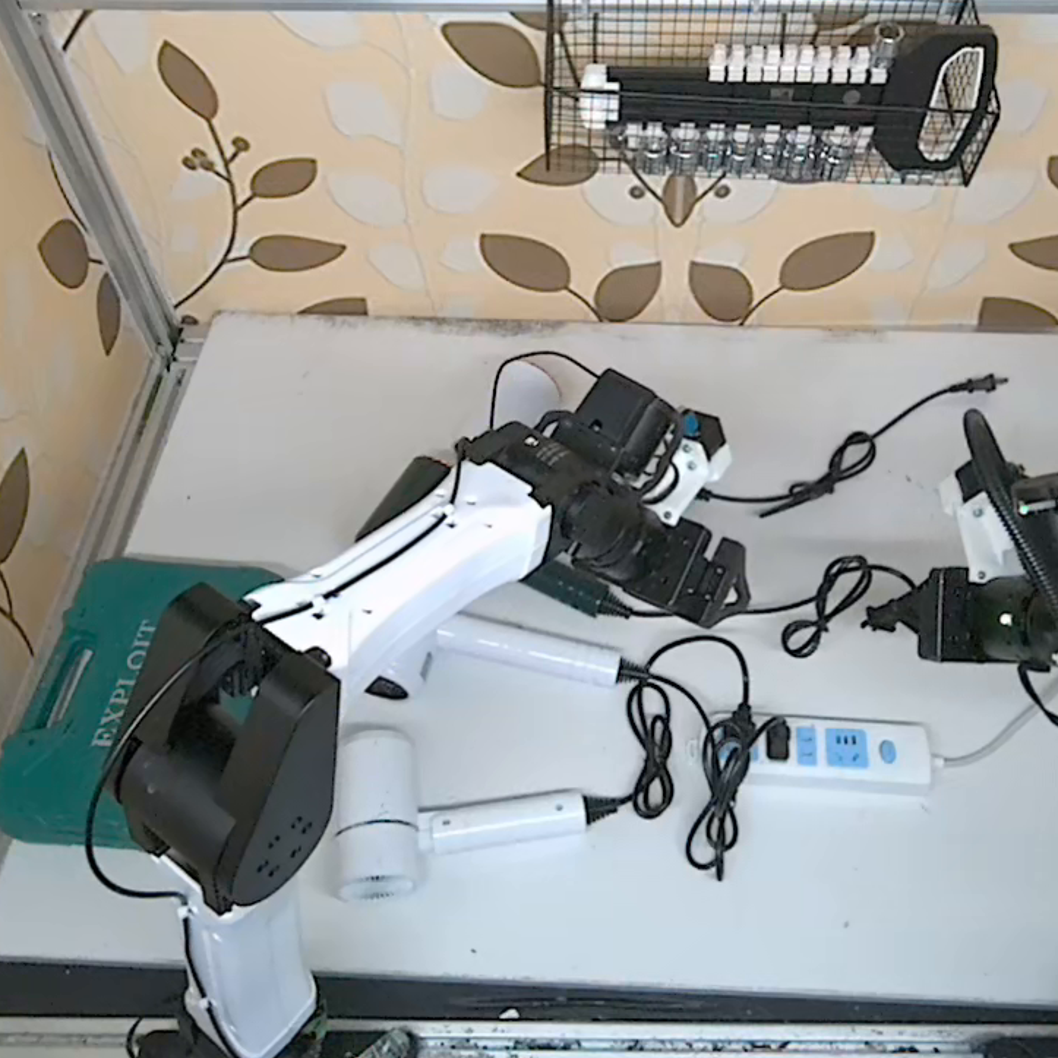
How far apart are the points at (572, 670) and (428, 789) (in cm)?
15.5
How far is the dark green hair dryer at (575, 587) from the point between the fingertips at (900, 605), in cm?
28.9
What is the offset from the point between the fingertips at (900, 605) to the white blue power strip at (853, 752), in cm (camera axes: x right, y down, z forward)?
-3.0, 12.7, 3.2
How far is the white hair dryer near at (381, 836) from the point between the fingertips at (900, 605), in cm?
44.1
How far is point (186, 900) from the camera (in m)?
0.542
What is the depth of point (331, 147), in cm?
107.8
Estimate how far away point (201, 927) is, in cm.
54.6
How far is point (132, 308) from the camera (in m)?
1.217
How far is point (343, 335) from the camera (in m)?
1.240
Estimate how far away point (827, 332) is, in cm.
123.4
